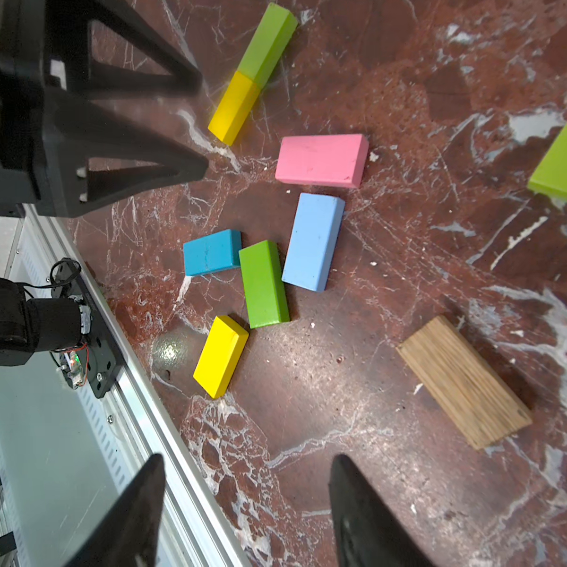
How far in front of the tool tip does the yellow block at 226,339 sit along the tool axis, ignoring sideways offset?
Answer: Close to 0.156 m.
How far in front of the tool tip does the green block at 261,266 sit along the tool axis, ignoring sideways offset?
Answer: Close to 0.163 m.
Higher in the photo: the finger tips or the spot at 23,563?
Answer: The finger tips are higher in the photo.
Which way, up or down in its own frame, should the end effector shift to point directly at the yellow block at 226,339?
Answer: Move the gripper down.
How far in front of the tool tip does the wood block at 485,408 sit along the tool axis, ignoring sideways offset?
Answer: Close to 0.055 m.
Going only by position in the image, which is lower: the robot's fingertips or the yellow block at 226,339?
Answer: The robot's fingertips are lower in the image.
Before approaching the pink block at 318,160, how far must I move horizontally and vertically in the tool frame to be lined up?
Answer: It's 0.047 m to the right and 0.062 m up in the gripper's frame.
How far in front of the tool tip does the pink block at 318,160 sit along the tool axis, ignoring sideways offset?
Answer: Close to 0.168 m.
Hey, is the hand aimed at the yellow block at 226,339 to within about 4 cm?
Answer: No
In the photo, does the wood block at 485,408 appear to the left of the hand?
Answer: No
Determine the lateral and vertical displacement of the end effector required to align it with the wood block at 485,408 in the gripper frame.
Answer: To line the gripper up with the wood block at 485,408 in its own frame, it should move 0.119 m to the right and 0.035 m down.
